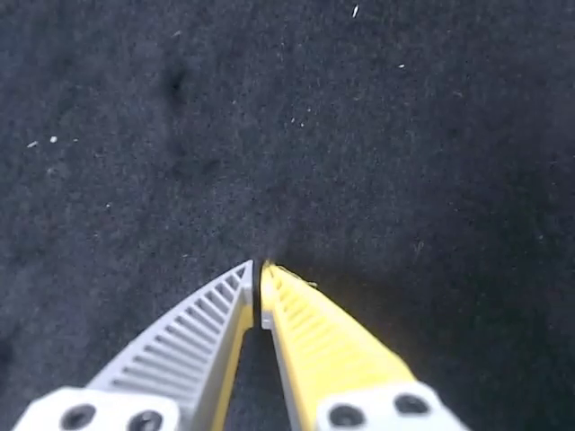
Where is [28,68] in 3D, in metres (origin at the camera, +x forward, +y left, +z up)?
(0.144, 0.088, 0.050)

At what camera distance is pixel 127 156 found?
14.1cm

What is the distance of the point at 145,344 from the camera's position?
91mm

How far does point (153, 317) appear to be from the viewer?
0.136 metres

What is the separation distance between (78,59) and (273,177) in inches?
3.15

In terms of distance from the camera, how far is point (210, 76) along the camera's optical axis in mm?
143

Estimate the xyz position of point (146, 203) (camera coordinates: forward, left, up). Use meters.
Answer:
(0.139, 0.045, 0.002)

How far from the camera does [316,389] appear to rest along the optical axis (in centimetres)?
8.2

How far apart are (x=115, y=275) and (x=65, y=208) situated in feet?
0.094

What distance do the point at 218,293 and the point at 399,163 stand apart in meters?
0.076

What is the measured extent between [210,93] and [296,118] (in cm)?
3.1

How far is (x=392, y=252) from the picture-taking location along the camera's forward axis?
138 mm

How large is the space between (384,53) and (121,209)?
106 mm

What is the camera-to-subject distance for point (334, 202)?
5.50 inches

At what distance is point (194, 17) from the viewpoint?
0.145 meters

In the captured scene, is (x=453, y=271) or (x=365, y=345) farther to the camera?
(x=453, y=271)

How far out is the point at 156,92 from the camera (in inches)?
5.62

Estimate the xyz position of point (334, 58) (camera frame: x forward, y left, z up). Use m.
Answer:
(0.144, -0.020, 0.054)

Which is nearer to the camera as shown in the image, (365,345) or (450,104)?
(365,345)
